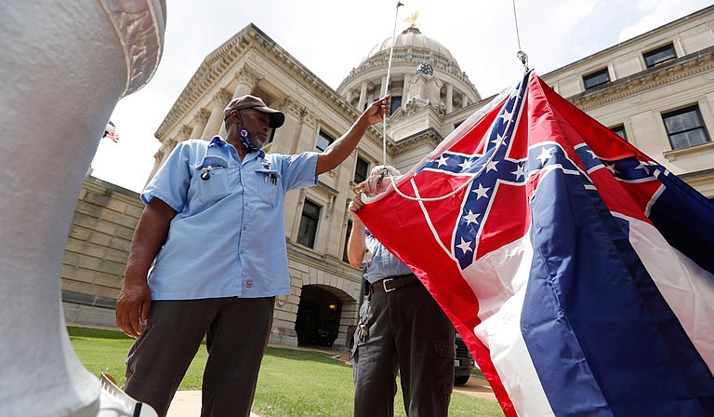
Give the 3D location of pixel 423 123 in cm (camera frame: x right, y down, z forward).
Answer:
(423, -542, 2147)

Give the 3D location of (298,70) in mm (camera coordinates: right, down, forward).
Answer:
(-2768, -6578, 16062)

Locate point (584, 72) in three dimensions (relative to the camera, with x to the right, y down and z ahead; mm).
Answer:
(11725, -7026, 17391)

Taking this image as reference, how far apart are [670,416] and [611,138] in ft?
6.35

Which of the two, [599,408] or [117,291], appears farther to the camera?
[117,291]

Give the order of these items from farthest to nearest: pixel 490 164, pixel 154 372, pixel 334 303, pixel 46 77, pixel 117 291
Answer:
pixel 334 303
pixel 117 291
pixel 490 164
pixel 154 372
pixel 46 77

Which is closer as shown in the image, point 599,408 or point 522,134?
point 599,408

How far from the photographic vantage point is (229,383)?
1542 mm

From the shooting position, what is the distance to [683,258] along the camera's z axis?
201 cm

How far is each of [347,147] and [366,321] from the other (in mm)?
1201

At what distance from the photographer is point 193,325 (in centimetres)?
152

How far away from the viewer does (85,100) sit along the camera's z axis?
420 mm

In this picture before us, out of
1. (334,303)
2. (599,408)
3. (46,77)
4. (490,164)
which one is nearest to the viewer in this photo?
(46,77)

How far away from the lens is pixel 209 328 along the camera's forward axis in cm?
168

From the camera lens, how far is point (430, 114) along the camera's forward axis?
21.7 meters

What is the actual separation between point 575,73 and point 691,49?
4293 mm

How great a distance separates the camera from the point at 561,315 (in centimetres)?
132

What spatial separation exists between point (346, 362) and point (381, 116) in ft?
32.4

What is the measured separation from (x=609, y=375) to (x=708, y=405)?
35cm

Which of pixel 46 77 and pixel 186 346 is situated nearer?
pixel 46 77

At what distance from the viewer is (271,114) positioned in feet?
7.13

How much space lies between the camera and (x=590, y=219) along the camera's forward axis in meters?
1.50

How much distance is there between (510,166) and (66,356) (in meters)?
2.24
